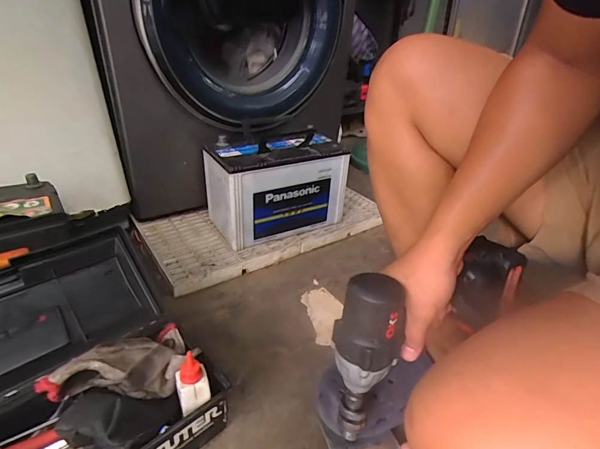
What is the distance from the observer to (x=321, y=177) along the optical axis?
84.6 centimetres

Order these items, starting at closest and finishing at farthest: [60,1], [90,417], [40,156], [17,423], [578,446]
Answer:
[578,446]
[90,417]
[17,423]
[60,1]
[40,156]

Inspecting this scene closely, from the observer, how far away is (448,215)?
39.2 centimetres

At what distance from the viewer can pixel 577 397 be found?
0.22 meters

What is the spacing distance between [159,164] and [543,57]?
33.93 inches

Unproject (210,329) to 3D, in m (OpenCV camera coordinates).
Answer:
(-0.162, 0.191, 0.670)

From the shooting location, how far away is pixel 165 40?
0.77 m

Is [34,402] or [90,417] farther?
[34,402]

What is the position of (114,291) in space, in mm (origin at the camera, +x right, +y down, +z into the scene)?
(-305, 111, 606)

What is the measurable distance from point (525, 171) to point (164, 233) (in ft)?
2.48

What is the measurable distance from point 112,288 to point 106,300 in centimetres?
2.3

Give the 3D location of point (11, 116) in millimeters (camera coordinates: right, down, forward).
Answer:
(-554, -208, 708)

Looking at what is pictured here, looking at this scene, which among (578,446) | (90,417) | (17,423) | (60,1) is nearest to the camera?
(578,446)

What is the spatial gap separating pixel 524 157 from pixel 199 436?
1.646ft

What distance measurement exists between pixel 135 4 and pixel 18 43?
0.22 metres

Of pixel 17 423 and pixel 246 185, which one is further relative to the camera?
pixel 246 185

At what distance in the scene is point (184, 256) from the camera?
0.81m

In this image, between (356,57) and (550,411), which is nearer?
(550,411)

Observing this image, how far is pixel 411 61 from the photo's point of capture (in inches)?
17.33

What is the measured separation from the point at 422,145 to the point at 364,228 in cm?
51.8

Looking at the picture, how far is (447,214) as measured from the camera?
39.3 centimetres

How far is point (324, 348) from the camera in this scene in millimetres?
639

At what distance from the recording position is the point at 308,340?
65.5 centimetres
